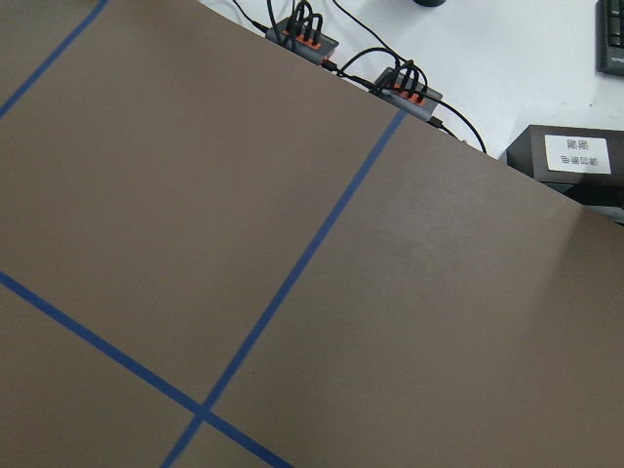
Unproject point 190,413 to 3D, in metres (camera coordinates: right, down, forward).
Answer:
(-0.117, 0.174, 0.432)

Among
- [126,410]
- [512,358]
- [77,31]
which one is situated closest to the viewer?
[126,410]

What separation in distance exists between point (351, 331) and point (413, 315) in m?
0.067

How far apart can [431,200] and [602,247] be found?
0.636 feet

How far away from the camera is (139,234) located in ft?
1.560

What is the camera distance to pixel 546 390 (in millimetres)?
452

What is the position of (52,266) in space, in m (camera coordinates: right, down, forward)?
(-0.268, 0.035, 0.462)

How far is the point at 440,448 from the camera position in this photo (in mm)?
434

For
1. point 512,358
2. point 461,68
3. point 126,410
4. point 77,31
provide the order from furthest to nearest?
point 461,68 > point 77,31 > point 512,358 > point 126,410

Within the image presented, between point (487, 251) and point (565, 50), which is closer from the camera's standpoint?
point (487, 251)

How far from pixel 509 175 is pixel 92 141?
471mm

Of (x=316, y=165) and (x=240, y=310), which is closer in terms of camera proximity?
(x=240, y=310)

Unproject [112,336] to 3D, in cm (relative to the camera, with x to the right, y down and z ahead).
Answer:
(-19.9, 10.4, 44.7)

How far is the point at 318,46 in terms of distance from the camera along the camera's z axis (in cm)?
60.4

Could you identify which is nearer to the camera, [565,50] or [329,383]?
[329,383]

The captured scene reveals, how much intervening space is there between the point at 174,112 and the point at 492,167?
36.9 cm

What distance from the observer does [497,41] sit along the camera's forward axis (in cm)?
67.9

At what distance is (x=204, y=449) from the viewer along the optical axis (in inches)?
16.70

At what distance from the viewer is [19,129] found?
1.640 feet

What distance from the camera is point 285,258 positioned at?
1.560 ft

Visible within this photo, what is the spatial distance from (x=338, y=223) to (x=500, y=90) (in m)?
0.359

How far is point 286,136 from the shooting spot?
51.2 centimetres

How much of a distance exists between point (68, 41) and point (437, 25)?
1.668ft
